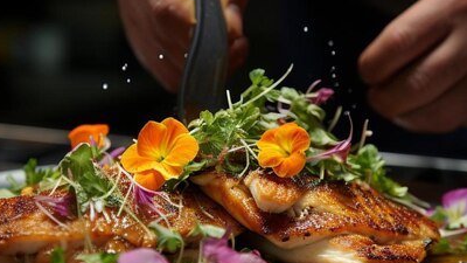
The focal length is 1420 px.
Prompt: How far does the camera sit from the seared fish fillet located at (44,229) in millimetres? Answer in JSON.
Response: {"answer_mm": 539}

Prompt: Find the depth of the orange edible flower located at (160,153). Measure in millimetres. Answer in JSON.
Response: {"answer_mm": 562}

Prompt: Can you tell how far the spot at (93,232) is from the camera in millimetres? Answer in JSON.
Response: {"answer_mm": 542}

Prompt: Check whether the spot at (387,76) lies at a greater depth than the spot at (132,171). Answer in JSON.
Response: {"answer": true}

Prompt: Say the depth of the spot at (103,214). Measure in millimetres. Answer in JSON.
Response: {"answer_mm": 551}

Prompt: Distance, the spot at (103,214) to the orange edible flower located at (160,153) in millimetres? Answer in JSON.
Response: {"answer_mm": 34}

